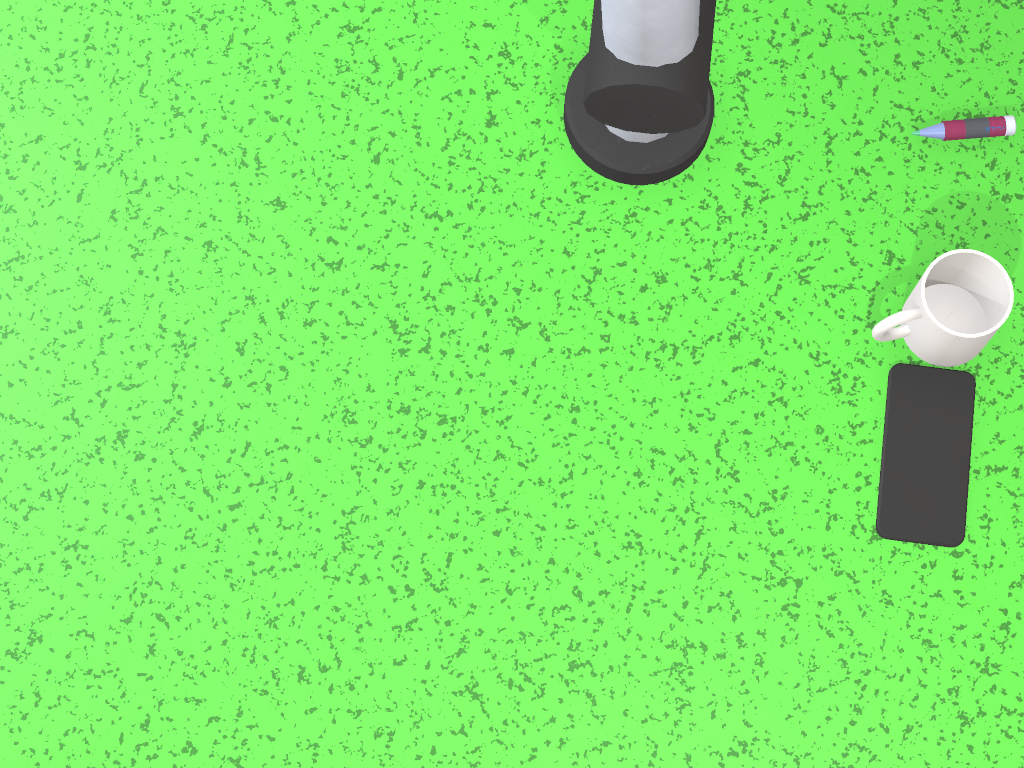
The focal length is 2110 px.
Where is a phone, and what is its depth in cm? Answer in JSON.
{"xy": [926, 455], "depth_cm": 176.7}
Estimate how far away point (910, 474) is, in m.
1.763
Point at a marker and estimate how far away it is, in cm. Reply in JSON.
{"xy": [970, 128], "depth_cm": 183.8}
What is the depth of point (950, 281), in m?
1.805
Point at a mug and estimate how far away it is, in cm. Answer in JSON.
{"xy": [955, 304], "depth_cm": 180.8}
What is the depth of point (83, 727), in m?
1.703
